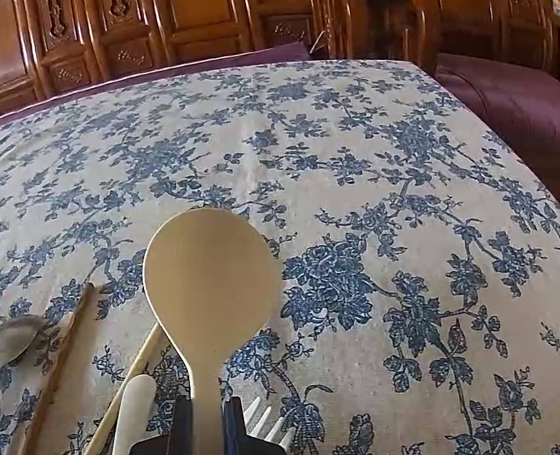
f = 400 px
pixel (195, 198) z distance from camera ... 27.8 centimeters.
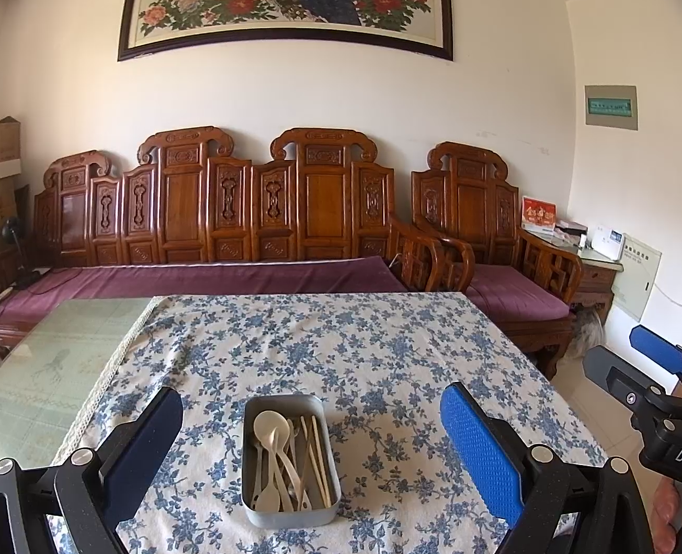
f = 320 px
pixel (339, 35) z distance from camera ... 129.6 centimeters.
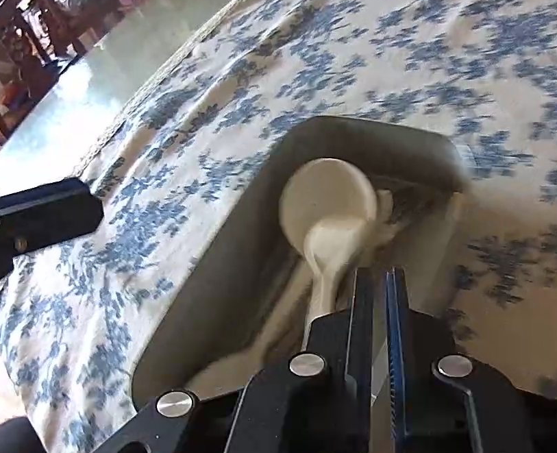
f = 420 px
pixel (477, 150) z distance from camera ... 25.8 centimeters.
